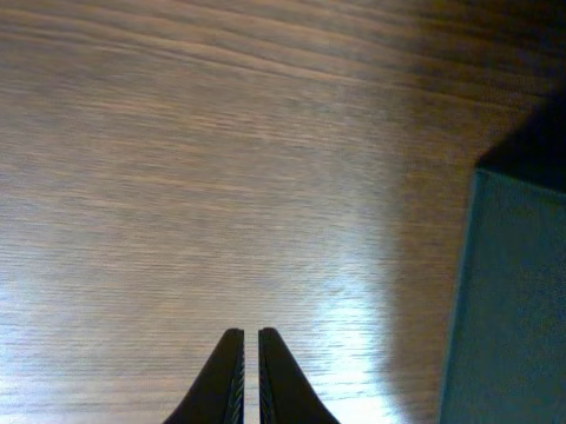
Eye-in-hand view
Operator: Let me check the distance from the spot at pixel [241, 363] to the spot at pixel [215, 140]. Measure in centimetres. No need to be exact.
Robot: 9cm
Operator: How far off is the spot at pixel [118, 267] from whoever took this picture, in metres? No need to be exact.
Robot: 0.16m
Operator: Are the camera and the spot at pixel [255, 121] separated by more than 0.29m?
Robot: nope
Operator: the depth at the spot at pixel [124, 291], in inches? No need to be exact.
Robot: 6in
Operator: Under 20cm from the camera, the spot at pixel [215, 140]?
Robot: yep
